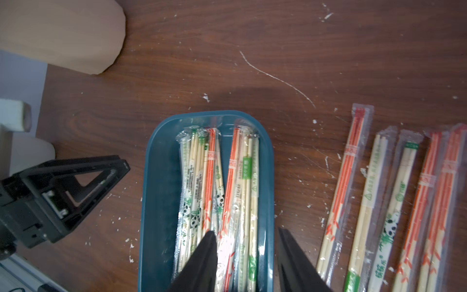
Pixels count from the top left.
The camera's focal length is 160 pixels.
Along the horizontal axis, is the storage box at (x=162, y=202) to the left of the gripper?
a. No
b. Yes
b

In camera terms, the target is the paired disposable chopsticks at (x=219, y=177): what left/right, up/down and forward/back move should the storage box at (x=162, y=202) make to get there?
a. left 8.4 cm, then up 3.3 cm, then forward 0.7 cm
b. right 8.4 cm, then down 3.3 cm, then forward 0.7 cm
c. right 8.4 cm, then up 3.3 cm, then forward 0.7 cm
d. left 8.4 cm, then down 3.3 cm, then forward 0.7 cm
c

